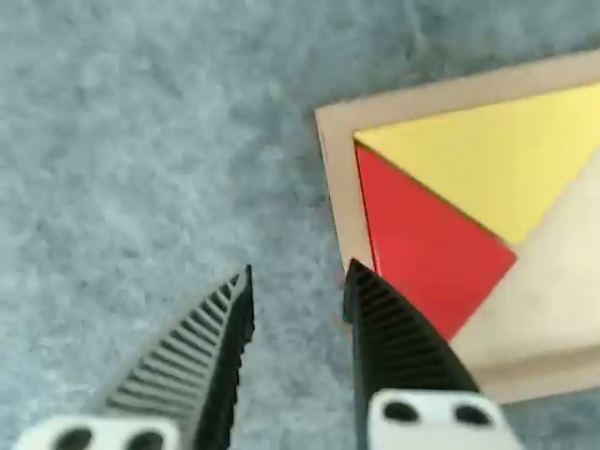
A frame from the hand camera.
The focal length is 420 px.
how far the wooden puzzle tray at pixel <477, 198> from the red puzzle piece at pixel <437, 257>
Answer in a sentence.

It comes to 2.4 centimetres.

